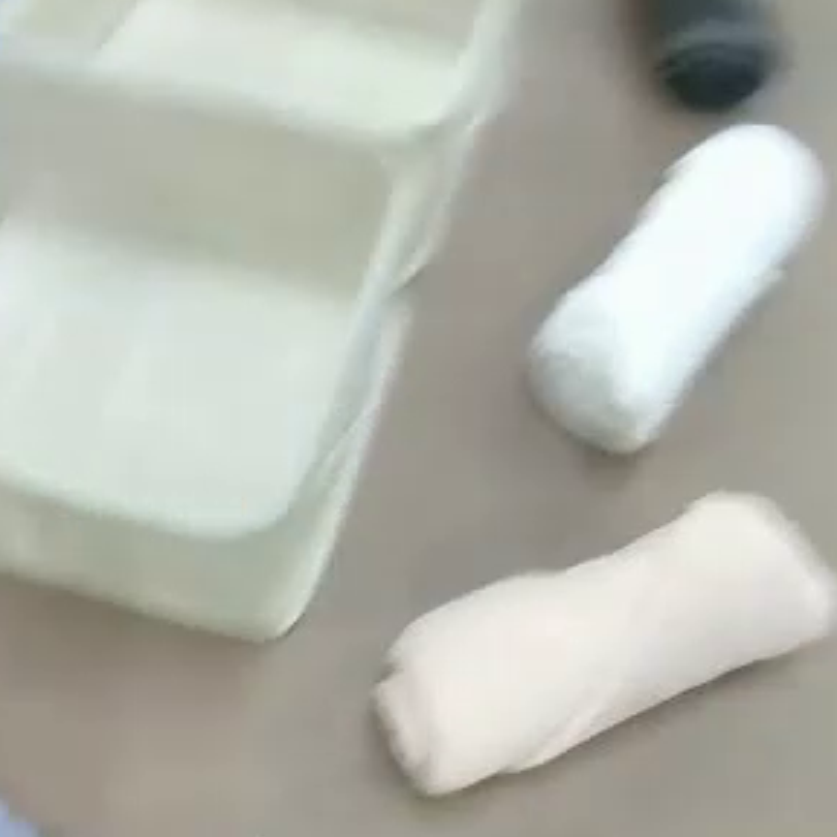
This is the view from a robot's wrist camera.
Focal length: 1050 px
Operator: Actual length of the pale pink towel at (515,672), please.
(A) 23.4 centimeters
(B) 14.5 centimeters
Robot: A
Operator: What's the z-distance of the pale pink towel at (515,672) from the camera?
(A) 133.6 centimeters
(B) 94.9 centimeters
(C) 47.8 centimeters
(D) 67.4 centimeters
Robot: C
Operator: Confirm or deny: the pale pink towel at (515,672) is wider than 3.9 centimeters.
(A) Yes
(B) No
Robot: A
